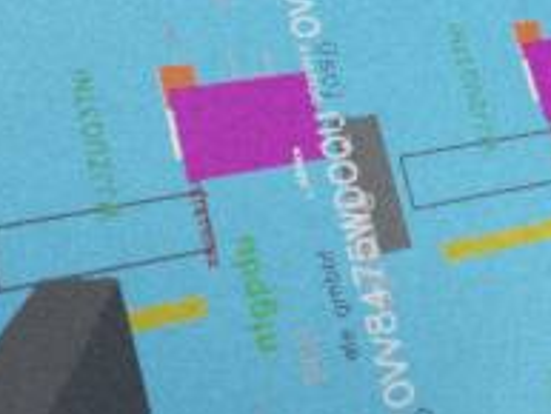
<question>Compute the depth of pixel <272, 209> in camera coordinates.
A: 12 in
B: 6 in</question>
<answer>B</answer>
<question>please estimate depth for the book seen at <301, 147>
A: 16 in
B: 6 in
C: 4 in
D: 10 in</question>
<answer>B</answer>
<question>How far is pixel <455, 249> from where the picture was taken?
A: 6 in
B: 4 in</question>
<answer>A</answer>
<question>Need depth of pixel <535, 104> from the camera.
A: 13 in
B: 6 in</question>
<answer>B</answer>
<question>Is pixel <469, 372> in excess of 2 in from the lens?
A: No
B: Yes</question>
<answer>B</answer>
